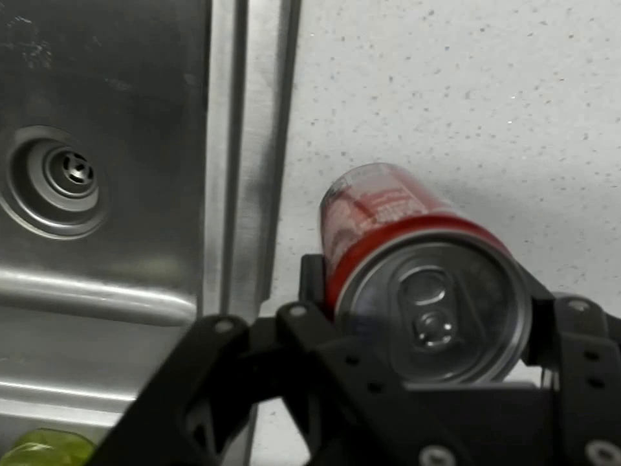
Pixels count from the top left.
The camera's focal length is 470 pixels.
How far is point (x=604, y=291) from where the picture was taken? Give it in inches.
13.5 inches
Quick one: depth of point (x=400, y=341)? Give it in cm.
13.7 centimetres
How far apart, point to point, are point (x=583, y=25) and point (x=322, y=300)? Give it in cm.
24.9 centimetres
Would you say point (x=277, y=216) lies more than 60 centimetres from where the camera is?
Nope
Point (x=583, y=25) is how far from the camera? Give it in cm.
27.2 centimetres
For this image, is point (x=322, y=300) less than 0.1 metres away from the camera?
Nope
